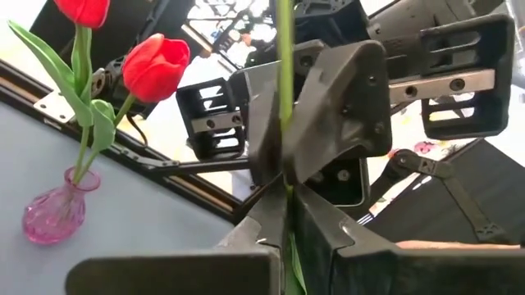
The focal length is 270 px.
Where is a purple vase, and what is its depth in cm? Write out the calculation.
Pixel: (55, 210)
Opposite edges: (30, 239), (95, 174)
Span in the image = √((95 − 30)² + (239 − 174)²) = 92 px
Real span ≈ 10.5 cm
Distance = focal length × real span ÷ span in the image = 270 × 10.5 ÷ 92 = 30.8 cm
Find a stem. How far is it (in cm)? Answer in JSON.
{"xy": [77, 177], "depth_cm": 29.2}
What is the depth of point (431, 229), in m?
1.85
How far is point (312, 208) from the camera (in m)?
0.08
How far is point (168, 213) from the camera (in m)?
0.51
